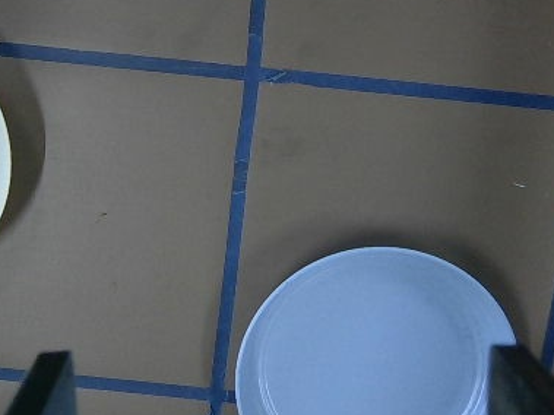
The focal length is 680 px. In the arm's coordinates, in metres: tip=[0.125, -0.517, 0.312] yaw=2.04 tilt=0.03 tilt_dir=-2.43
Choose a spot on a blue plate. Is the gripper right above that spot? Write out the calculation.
Blue plate: pixel (364, 358)
Going straight down, the gripper lands at: (248, 161)
Error right in the image ≈ 0.081 m
Error up in the image ≈ -0.148 m
Image right, in the arm's axes = (cos(yaw), sin(yaw)) = (cos(2.04), sin(2.04)) = (-0.452, 0.892)
Image up, in the arm's axes = (-sin(yaw), cos(yaw)) = (-0.892, -0.452)
Move = error right × image right + error up × image up = 0.081 × (-0.452, 0.892) + (-0.148) × (-0.892, -0.452) = (0.095, 0.139) m
Target = tip + move = (0.125, -0.517) + (0.095, 0.139) = (0.220, -0.378) m
Length of the move = √(0.095² + 0.139²) = 0.168 m
Lined up (within 0.02 m)? 0.168 ≥ 0.02, so no
